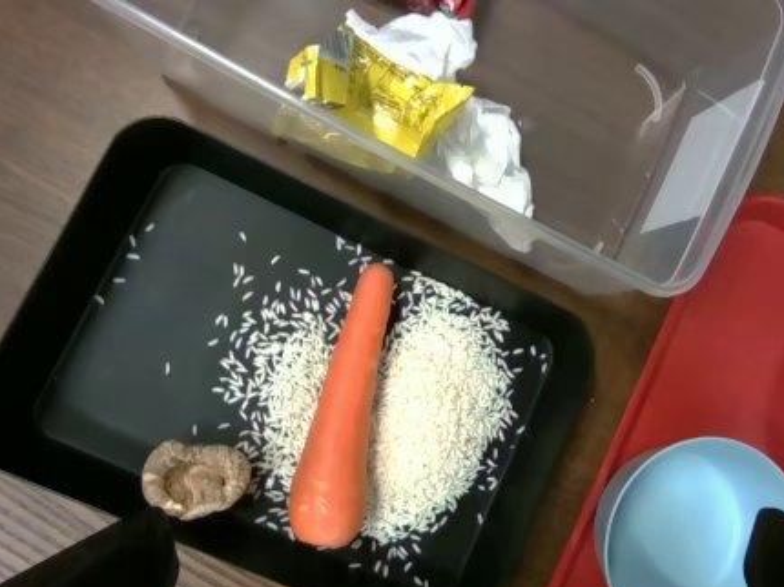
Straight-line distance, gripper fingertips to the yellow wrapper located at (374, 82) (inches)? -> approximately 10.1 inches
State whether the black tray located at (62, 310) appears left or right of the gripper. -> left
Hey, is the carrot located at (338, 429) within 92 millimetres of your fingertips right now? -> no
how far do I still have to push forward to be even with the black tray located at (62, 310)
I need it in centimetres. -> approximately 20.3 centimetres
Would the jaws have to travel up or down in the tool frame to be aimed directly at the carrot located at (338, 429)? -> down
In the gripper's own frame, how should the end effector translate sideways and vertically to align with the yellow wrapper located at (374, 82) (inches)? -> left 1.8 inches, up 2.1 inches
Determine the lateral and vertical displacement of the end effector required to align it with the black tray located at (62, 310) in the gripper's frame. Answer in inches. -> left 8.1 inches, down 2.0 inches
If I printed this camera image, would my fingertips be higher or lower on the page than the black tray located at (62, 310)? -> lower
